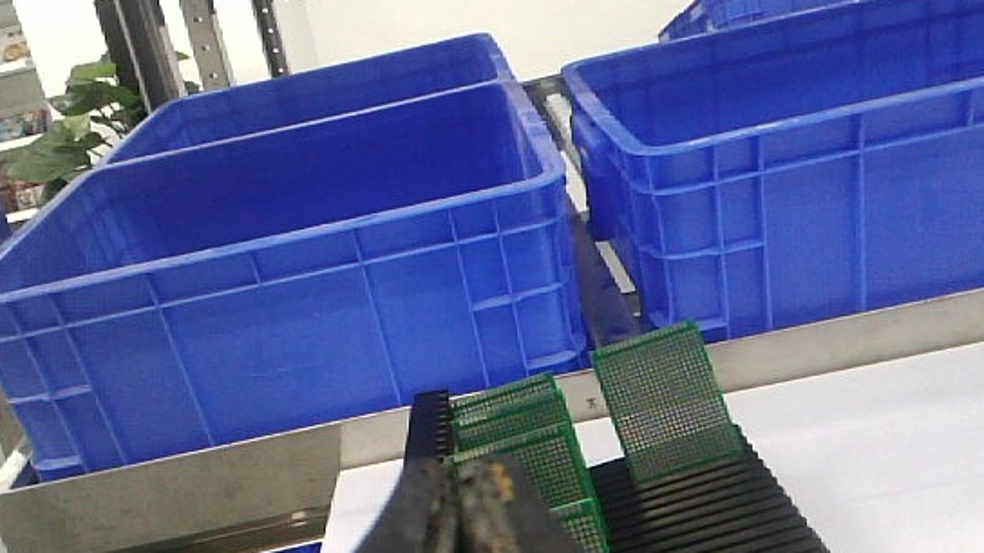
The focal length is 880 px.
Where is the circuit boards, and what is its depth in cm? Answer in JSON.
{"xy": [666, 398], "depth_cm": 47.3}
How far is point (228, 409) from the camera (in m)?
0.625
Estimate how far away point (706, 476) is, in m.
0.460
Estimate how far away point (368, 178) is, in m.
0.862
